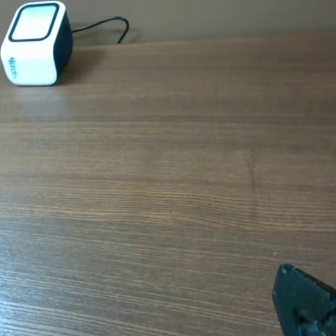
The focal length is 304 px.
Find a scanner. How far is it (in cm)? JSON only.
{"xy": [34, 42], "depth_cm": 45.2}
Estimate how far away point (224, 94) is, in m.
0.406
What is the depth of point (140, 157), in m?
0.344
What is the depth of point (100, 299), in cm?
23.8
